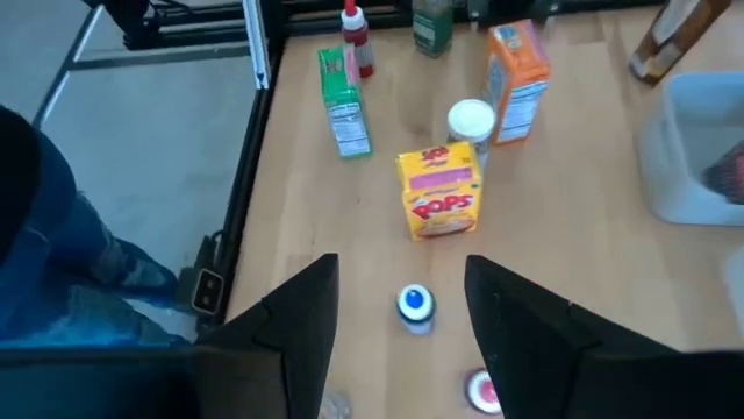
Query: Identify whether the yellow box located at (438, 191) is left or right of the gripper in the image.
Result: right
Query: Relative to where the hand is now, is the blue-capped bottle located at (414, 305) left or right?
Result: right
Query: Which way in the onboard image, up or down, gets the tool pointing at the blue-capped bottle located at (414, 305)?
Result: down
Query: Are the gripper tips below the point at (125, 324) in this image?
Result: No
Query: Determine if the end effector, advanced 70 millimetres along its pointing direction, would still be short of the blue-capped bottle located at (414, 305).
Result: Yes
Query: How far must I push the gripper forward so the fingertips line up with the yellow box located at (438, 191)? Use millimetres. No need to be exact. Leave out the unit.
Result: 227
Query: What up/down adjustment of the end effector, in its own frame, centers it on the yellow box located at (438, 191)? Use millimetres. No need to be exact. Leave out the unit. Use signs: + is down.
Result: 50
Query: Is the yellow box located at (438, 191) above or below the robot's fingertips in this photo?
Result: Above
